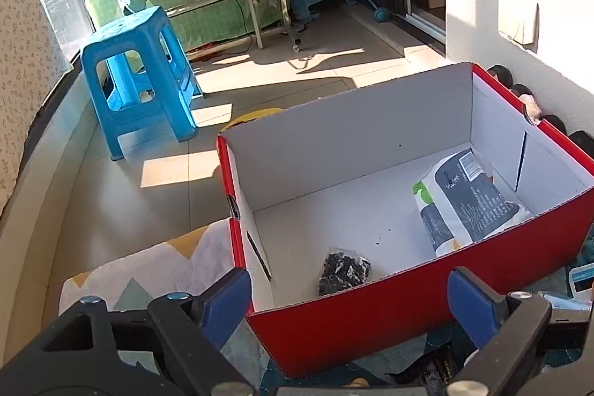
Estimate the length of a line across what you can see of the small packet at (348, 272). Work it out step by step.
Real size ≈ 4.3 cm
Edge pixels: (321, 272), (370, 272)
Size in pixels = 370 - 321 = 49 px
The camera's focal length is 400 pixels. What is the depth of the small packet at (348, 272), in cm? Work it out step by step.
Depth = focal length × real size / size in pixels = 400 × 4.3 / 49 = 35.1 cm
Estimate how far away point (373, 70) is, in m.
1.54
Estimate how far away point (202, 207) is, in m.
1.08
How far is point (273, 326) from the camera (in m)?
0.23
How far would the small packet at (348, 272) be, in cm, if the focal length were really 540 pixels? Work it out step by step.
Depth = focal length × real size / size in pixels = 540 × 4.3 / 49 = 47.4 cm
